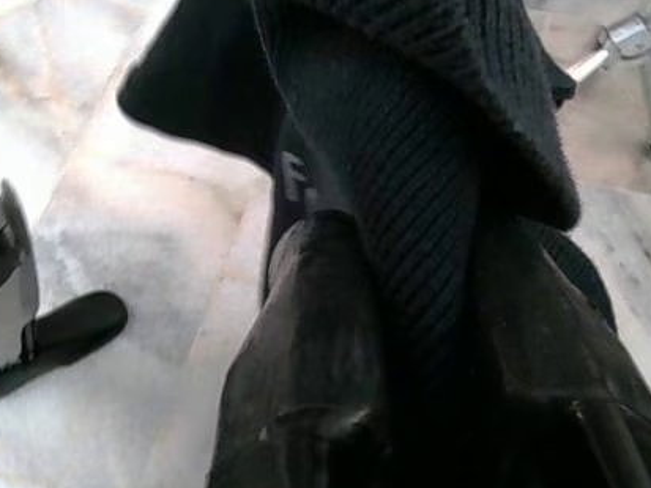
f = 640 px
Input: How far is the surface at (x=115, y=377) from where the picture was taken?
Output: about 78.1 centimetres
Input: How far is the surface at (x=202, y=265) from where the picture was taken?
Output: about 84.8 centimetres
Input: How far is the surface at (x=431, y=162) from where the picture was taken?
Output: about 6.5 centimetres
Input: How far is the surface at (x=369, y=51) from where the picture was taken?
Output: about 6.7 centimetres
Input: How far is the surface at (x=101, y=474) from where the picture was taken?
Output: about 73.4 centimetres
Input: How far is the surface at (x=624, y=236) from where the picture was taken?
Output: about 92.9 centimetres
